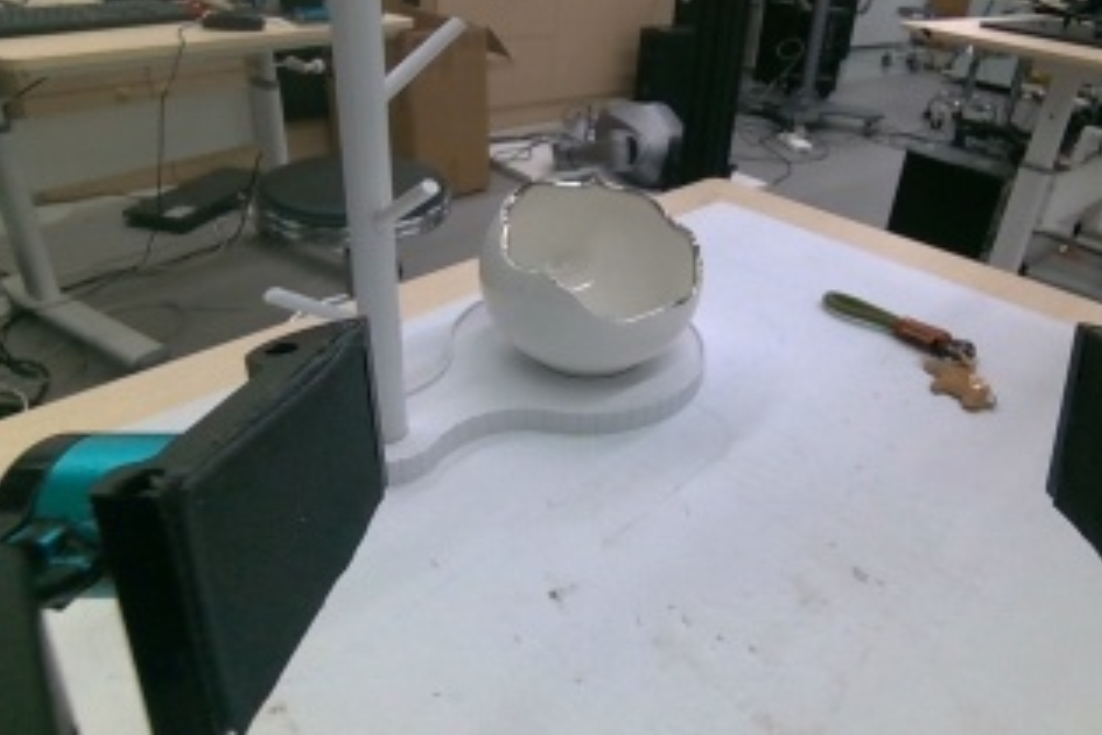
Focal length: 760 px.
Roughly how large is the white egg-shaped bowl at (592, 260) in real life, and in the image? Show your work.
Actual span ≈ 13.2 cm
Opposite edges: (481, 276), (701, 276)
Apparent span = 701 − 481 = 220 px
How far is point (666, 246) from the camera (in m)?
0.493
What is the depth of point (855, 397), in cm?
50.4
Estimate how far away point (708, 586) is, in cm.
35.3
